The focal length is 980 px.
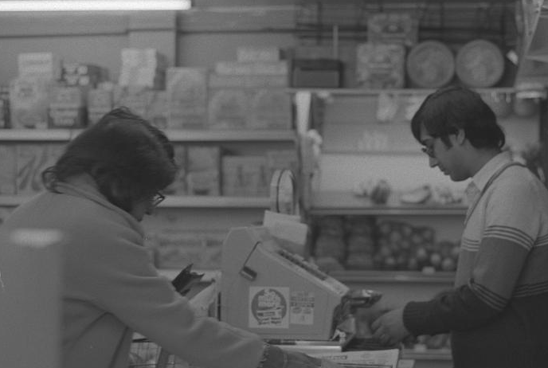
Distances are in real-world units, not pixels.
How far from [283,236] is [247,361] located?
1512 mm

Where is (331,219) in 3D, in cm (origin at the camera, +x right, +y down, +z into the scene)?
(43, 26, 725)

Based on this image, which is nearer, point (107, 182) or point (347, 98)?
point (107, 182)

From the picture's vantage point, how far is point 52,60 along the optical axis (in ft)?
23.6

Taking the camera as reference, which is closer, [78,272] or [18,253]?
[18,253]

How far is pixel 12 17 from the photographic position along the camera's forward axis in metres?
7.96

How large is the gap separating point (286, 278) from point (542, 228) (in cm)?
99

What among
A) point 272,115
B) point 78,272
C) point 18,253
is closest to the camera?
point 18,253

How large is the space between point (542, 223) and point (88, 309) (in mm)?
1489

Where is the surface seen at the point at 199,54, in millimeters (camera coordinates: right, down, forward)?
(-587, -1024, 7856)

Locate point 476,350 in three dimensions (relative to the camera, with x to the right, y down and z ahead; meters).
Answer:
(0.65, 0.53, 3.11)

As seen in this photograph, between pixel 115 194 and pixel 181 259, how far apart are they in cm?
453

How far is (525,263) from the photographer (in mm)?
3038

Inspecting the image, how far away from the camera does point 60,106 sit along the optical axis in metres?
6.95

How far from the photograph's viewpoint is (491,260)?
2.96 m

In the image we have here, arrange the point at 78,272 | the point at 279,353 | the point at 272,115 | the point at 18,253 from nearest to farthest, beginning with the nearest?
the point at 18,253
the point at 78,272
the point at 279,353
the point at 272,115

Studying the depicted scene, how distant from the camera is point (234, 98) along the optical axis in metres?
6.87

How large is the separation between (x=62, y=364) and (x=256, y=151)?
17.1ft

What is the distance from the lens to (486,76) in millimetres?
6734

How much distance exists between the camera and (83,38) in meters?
7.95

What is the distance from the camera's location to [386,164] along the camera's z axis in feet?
24.4

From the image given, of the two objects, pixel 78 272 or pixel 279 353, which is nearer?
pixel 78 272

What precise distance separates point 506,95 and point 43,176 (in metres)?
5.19
